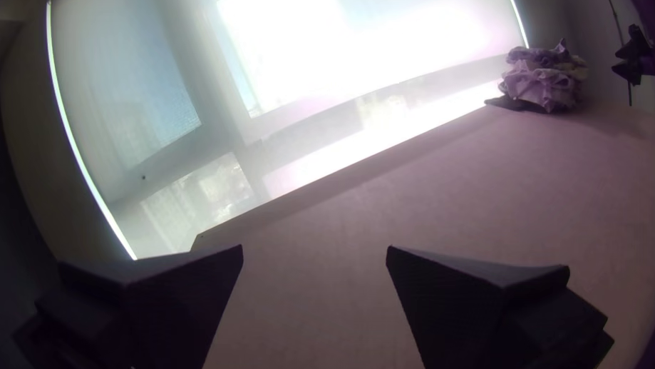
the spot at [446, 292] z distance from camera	0.06 metres
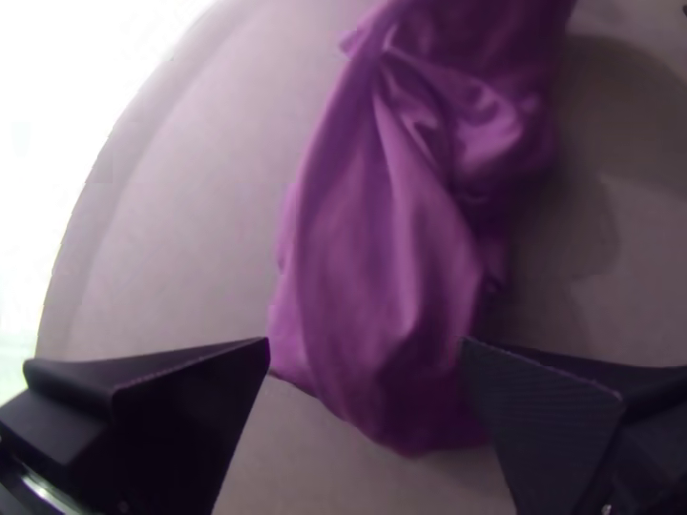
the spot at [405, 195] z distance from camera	0.14 metres
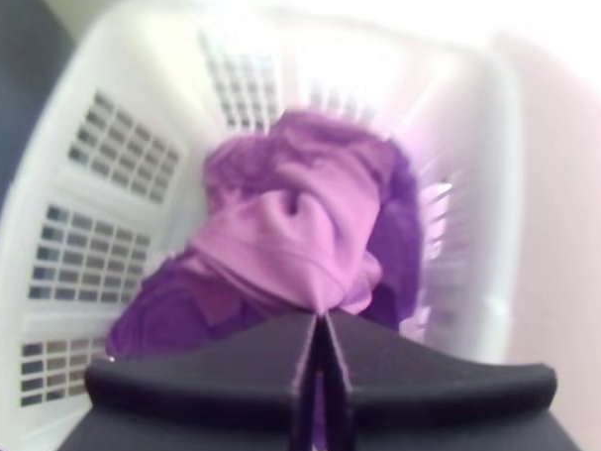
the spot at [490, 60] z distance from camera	0.23 metres
